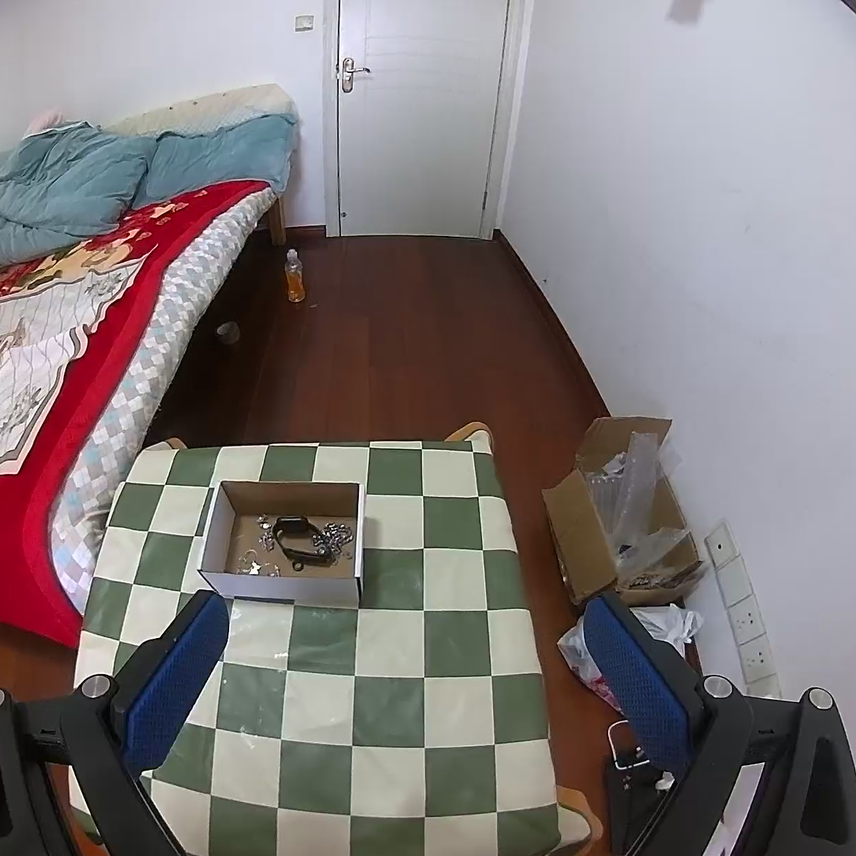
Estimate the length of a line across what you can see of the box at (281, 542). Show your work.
Actual size ~ 14.2 cm
Edges: (280, 602), (284, 482)
Size in the image = sqrt((284 - 280)**2 + (602 - 482)**2) = 120 px
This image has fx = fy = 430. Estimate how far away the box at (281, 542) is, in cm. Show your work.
Distance = focal length * actual size / size in the image = 430 * 14.2 / 120 = 50.9 cm
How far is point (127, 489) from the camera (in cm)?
55.0
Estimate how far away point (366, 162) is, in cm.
176.7
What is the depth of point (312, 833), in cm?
31.2
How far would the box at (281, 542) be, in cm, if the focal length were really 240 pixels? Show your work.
Distance = focal length * actual size / size in the image = 240 * 14.2 / 120 = 28.4 cm
